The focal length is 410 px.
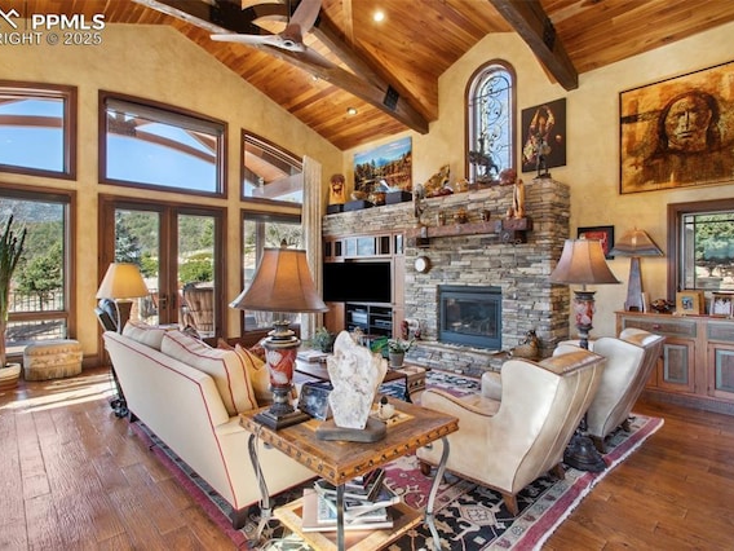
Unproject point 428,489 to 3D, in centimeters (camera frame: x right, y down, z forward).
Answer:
(40, 140, 271)

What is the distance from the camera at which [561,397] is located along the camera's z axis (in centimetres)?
222

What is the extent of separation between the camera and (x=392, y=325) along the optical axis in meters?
7.13

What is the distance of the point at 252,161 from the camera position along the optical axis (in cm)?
769

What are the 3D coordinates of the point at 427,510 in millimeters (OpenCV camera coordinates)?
(309, 1212, 2143)

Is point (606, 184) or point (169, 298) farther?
point (169, 298)

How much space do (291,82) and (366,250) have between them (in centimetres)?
320

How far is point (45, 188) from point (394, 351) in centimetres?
521

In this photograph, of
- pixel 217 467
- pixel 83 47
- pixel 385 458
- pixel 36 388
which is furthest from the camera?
pixel 83 47

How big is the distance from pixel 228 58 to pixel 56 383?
5.59m

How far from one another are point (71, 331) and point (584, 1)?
25.3 feet

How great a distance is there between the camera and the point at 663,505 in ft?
8.41

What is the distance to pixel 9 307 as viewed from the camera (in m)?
5.34

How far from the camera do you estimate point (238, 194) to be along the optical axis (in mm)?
7369

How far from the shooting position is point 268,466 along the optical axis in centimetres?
237

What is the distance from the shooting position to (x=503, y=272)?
557 cm

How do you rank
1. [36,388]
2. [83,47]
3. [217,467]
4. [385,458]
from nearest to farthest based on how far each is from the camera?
[385,458] < [217,467] < [36,388] < [83,47]

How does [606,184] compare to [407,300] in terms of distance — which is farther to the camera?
[407,300]

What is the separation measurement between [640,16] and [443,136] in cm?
294

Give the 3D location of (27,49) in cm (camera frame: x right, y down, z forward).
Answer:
(-450, -299, 536)

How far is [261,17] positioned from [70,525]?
199 inches

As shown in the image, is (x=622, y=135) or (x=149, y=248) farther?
(x=149, y=248)

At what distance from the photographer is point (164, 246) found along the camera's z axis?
6.57 meters
